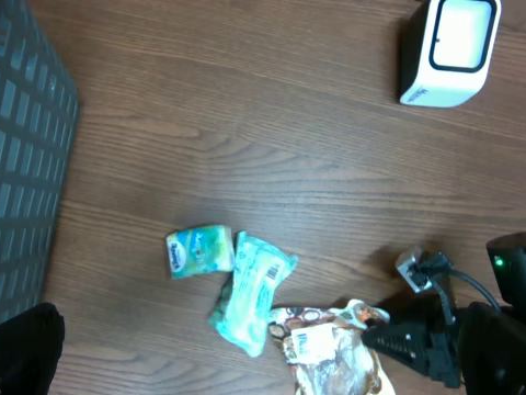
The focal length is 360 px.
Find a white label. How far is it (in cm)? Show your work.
Location: (312, 339)
Endpoints: (294, 347), (334, 341)
Span in the image = √((334 − 294)² + (347 − 341)²) = 40 px
Real span ≈ 4.9 cm
Depth = focal length × real span ÷ span in the image = 360 × 4.9 ÷ 40 = 44.1 cm
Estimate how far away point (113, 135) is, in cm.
44.1
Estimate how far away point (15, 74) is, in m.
0.273
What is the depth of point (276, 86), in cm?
46.6
